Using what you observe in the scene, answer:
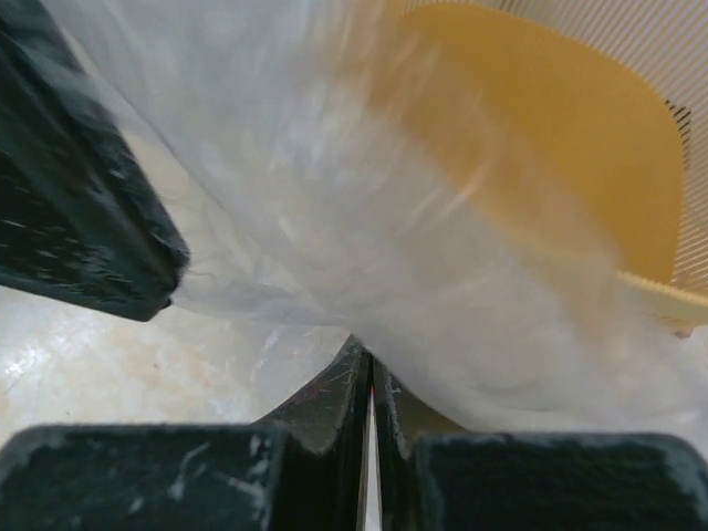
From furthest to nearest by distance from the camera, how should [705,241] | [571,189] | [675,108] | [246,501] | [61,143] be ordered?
[571,189] → [675,108] → [705,241] → [61,143] → [246,501]

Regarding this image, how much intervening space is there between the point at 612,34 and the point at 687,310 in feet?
0.819

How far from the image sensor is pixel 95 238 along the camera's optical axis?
69 mm

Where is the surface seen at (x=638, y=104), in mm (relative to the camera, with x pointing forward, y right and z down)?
(341, 212, -120)

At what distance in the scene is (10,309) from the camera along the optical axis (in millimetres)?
416

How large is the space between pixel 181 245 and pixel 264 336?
0.356 m

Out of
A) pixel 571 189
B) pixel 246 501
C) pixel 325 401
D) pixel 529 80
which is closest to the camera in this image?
pixel 246 501

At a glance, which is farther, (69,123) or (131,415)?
(131,415)

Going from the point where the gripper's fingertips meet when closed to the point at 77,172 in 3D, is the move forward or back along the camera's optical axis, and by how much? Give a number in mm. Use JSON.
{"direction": "back", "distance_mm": 84}

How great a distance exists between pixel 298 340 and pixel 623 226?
0.938ft

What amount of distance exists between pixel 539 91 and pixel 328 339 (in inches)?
10.94

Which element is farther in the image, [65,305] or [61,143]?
[65,305]

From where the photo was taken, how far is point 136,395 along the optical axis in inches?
15.89

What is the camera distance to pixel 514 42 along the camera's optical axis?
353mm

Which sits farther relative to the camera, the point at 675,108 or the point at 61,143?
the point at 675,108

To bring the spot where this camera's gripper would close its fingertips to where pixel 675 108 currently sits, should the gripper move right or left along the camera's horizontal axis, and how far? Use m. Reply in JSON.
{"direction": "right", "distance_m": 0.221}

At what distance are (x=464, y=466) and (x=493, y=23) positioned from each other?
0.379 meters

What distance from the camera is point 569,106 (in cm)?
37.8

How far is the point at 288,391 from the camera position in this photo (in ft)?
1.376

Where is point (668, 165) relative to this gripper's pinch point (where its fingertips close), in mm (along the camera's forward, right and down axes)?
(173, 217, -92)

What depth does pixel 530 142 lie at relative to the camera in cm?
41.4

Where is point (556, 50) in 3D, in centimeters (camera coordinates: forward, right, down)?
(35.0, 15.3, -16.2)

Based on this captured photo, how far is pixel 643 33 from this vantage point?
0.314m

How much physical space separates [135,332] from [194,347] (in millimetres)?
51

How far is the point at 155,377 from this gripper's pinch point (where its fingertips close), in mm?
321

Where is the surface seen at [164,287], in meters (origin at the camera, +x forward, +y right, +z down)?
(0.080, -0.031, 0.004)

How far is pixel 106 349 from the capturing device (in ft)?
1.359
